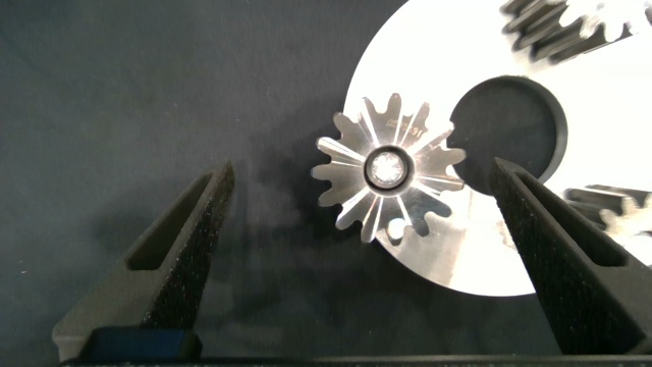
further back: the larger gear near x=387, y=168 or the silver disc near x=479, y=250:
the silver disc
true distance the silver disc near x=479, y=250 to the larger gear near x=387, y=168:
68 millimeters
the spot at x=208, y=61 z distance from camera:
144 millimeters
the spot at x=446, y=18 z distance from camera:
131 millimeters
the spot at x=326, y=112 depth estimate:
144 millimeters
depth diff the spot at x=539, y=350 - the spot at x=148, y=273:
76 millimeters
the spot at x=245, y=54 depth (from camera):
143 millimeters
